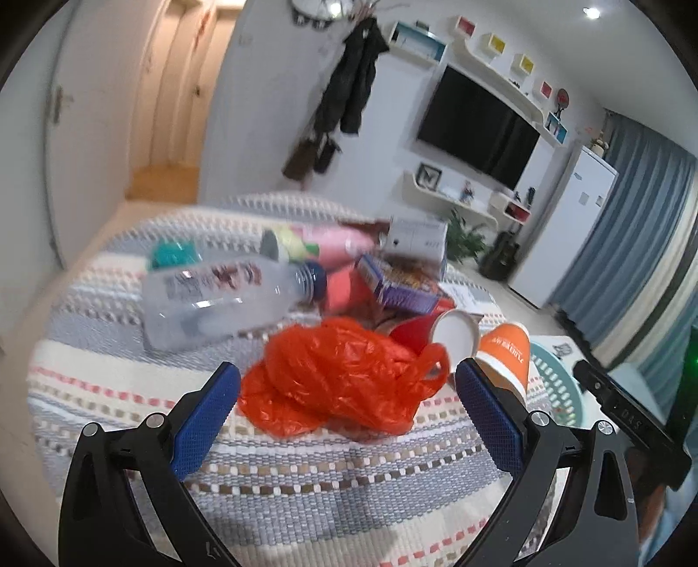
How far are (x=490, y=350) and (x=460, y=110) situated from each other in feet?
6.204

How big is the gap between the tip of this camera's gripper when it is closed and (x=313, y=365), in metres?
0.039

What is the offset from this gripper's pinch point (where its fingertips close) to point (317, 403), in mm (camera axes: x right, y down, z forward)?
(-20, 38, 31)

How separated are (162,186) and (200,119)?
1.070 metres

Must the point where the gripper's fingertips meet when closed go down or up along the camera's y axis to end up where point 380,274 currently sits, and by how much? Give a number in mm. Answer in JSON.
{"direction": "up", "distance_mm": 47}

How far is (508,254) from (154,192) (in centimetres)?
342.2

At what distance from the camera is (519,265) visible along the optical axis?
232.3 centimetres

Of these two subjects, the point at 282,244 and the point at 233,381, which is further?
the point at 282,244

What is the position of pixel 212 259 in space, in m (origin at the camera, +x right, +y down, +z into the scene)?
(-0.148, -0.032, 0.264)

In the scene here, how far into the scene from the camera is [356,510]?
0.417 feet

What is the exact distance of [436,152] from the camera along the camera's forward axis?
1.704 m

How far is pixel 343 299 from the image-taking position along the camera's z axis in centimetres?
25.4

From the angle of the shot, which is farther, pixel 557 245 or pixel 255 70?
pixel 557 245

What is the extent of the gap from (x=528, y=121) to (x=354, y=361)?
8.439ft

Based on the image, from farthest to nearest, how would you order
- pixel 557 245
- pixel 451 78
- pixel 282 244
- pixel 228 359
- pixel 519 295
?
pixel 519 295
pixel 557 245
pixel 451 78
pixel 282 244
pixel 228 359

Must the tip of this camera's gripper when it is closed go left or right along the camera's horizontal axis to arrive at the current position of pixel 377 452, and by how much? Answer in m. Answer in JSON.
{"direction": "right", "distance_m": 0.021}

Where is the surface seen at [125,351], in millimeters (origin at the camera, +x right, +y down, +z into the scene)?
(-175, 49, 152)

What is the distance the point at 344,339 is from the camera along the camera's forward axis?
16.3 centimetres

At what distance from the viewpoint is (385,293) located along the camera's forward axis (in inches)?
8.34

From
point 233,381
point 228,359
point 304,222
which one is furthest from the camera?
point 304,222

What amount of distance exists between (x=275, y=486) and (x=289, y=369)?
0.078 meters

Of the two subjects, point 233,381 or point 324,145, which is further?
point 324,145

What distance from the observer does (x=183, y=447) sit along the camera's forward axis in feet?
0.188

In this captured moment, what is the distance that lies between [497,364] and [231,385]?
22.2cm

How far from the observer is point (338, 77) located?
37.64 inches

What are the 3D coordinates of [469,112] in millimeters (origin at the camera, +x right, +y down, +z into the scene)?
(854, -1253, 1459)

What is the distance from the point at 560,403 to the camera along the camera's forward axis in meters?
0.438
